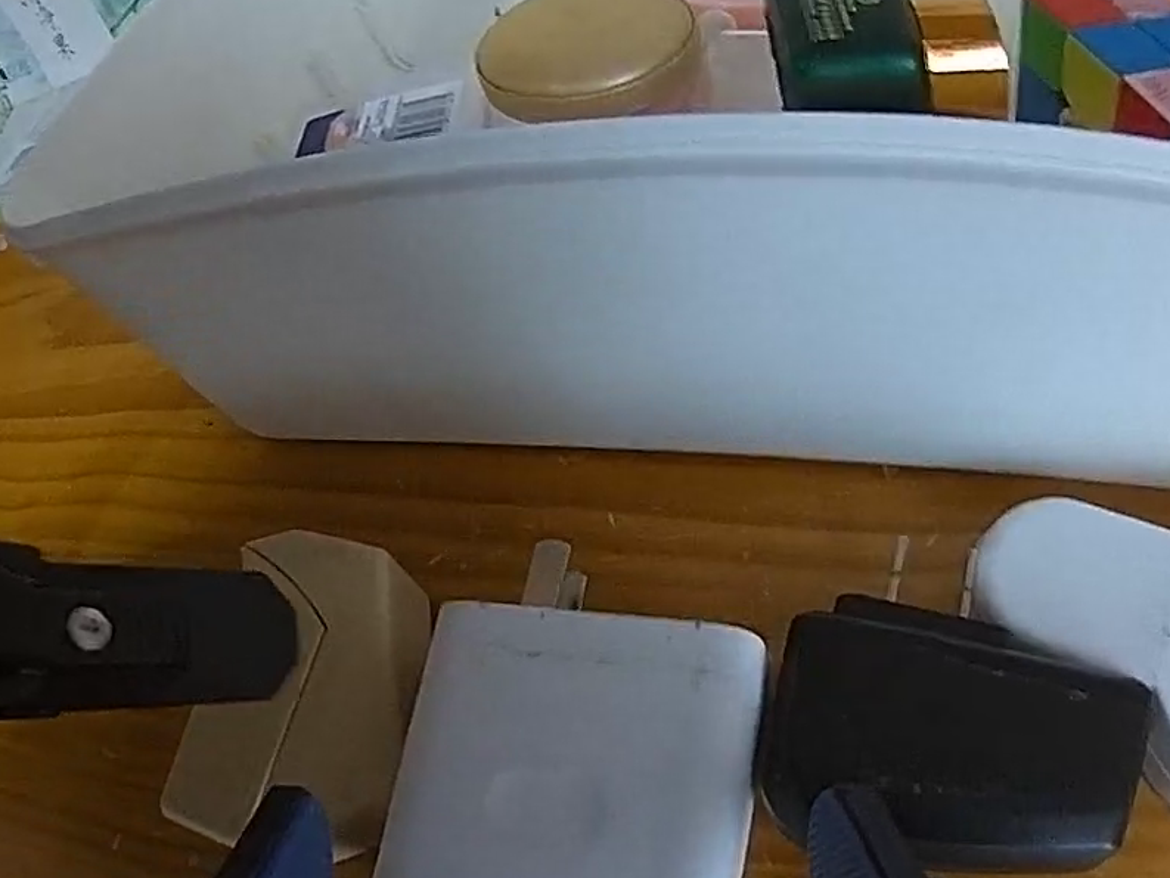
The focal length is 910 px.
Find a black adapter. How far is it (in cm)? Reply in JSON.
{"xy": [958, 753], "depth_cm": 12.2}
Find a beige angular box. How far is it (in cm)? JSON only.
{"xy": [340, 685], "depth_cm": 15.1}
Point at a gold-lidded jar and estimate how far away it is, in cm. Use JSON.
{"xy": [590, 53], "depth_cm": 18.4}
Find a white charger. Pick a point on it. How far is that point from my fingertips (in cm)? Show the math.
Where the fingertips would meet: pixel (582, 814), depth ≈ 12.9 cm
White charger: pixel (574, 788), depth ≈ 12.8 cm
Ahead = object depth - fingertip depth = 12.8 - 12.9 = -0.1 cm
Right of the fingertips ≈ -0.1 cm
Down from the fingertips ≈ -0.4 cm
Straight-line distance = √(ahead² + right² + down²) = √((-0.1)² + (-0.1)² + (-0.4)²) = 0.4 cm
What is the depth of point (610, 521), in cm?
18.1
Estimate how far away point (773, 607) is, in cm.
16.4
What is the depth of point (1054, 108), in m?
0.156
